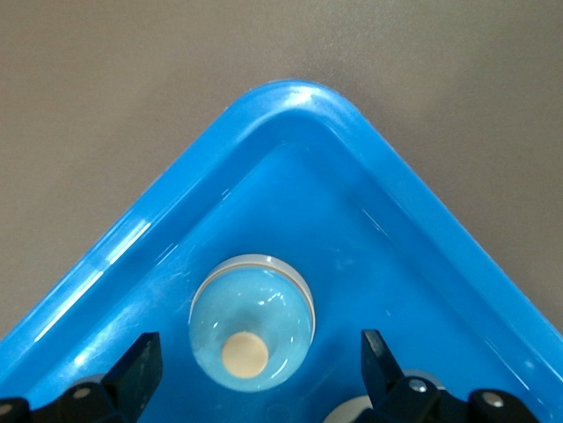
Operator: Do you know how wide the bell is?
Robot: 6.1 centimeters
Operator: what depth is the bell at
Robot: 14.9 centimeters
